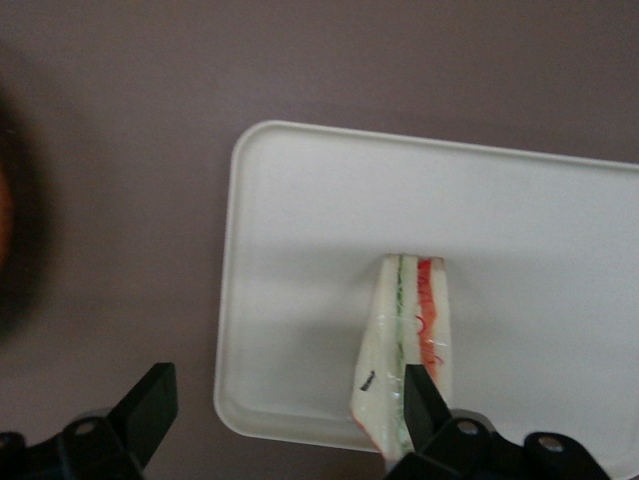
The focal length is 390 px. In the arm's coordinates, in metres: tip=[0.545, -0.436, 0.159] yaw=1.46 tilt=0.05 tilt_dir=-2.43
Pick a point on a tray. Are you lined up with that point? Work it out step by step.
Tray: at (533, 230)
Spot straight below the gripper: (313, 282)
Offset right in the picture ≈ 0.176 m
Offset up in the picture ≈ 0.042 m
Picture right, in the arm's axes = (cos(yaw), sin(yaw)) = (cos(1.46), sin(1.46)) = (0.111, 0.994)
Picture up, in the arm's axes = (-sin(yaw), cos(yaw)) = (-0.994, 0.111)
Move = offset right * picture right + offset up * picture up = 0.176 * (0.111, 0.994) + 0.042 * (-0.994, 0.111) = (-0.022, 0.180) m
New position = tip + move = (0.545, -0.436) + (-0.022, 0.180) = (0.523, -0.256) m
Length of the move = sqrt((-0.022)^2 + 0.180^2) = 0.181 m
Lined up (within 0.02 m)? 0.181 >= 0.02, so no
